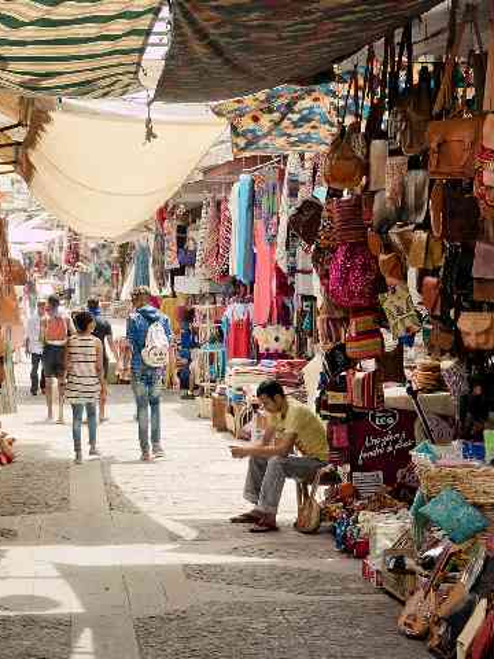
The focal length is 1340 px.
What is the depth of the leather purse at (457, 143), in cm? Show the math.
Edges: (454, 116), (454, 179)
Actual size ≈ 30.3 cm
Apparent size = 179 - 116 = 63 px
Distance = focal length · actual size / apparent size = 1340 · 30.3 / 63 = 644.5 cm
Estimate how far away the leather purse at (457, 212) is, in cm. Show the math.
Edges: (454, 180), (454, 242)
Actual size ≈ 32.7 cm
Apparent size = 242 - 180 = 62 px
Distance = focal length · actual size / apparent size = 1340 · 32.7 / 62 = 706.7 cm
